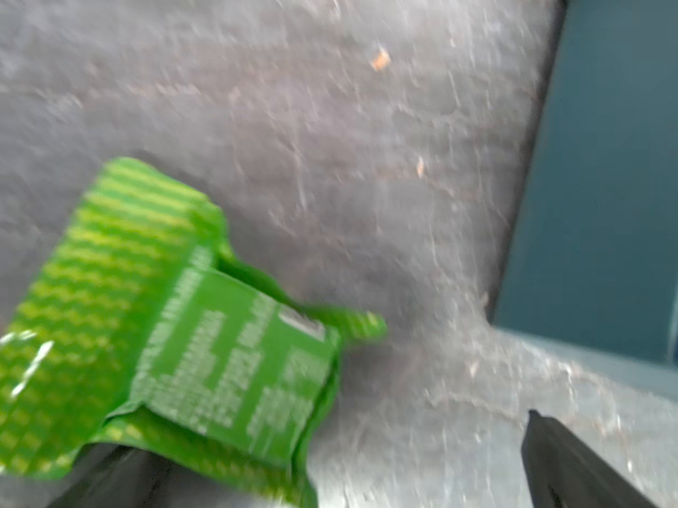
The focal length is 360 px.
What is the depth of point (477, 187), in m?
0.144
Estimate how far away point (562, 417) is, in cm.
15.1
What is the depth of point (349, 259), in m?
0.122
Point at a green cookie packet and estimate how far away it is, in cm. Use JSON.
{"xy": [158, 350], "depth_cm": 8.4}
